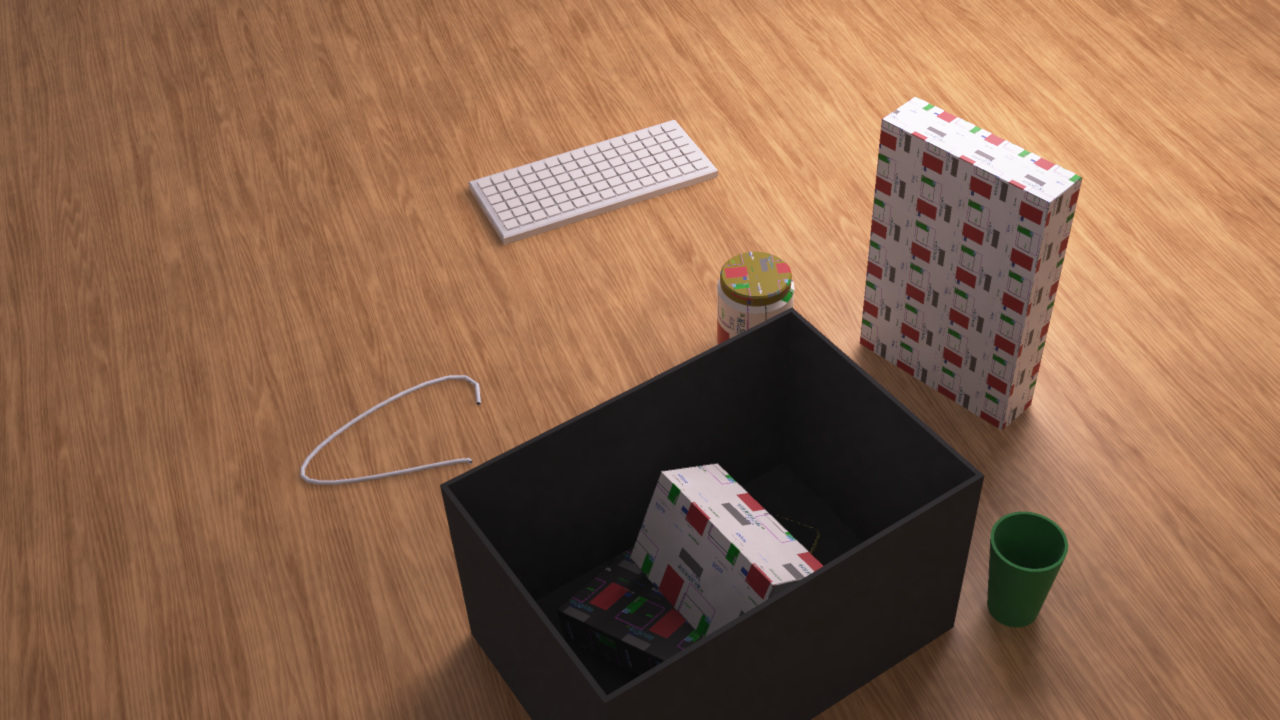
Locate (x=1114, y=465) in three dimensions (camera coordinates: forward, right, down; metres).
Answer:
(1.472, 0.496, 0.110)

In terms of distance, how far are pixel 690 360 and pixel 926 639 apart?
34.3 cm

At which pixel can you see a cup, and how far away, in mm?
(1025, 549), 1329 mm

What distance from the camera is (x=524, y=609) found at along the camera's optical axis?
112.9 cm

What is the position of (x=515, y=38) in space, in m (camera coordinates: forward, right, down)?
(2.113, -0.187, -0.483)

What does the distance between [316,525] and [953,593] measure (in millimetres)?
645

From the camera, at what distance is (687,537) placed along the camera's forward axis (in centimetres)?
124.2

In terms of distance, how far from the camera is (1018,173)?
132.7 centimetres

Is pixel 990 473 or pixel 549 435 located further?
pixel 990 473

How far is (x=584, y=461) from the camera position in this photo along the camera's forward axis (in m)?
1.287

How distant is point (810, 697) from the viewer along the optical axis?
1243 millimetres

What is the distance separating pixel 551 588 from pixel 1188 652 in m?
0.602

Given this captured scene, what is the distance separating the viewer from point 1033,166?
1.334m

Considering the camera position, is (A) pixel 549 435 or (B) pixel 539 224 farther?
(B) pixel 539 224

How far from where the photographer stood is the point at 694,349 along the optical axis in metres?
1.620

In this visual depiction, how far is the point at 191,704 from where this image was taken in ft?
4.290

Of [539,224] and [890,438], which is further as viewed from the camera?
[539,224]

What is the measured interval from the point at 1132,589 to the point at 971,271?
0.347m
